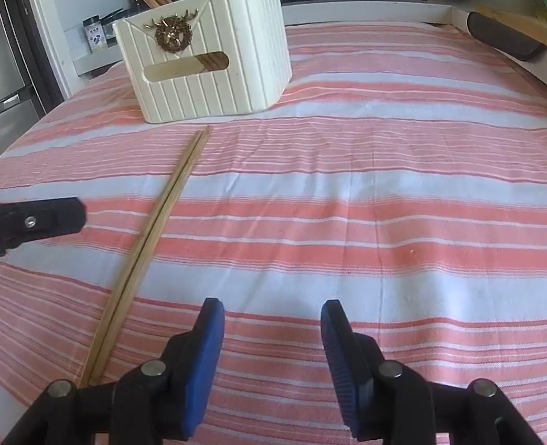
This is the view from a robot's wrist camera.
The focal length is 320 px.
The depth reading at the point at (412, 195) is 18 cm.
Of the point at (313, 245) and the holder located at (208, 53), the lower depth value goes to the point at (313, 245).
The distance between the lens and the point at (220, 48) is 26 cm.
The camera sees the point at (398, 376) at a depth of 7 cm.
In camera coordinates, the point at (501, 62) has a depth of 36 cm.
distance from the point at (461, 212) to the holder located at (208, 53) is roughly 25 cm
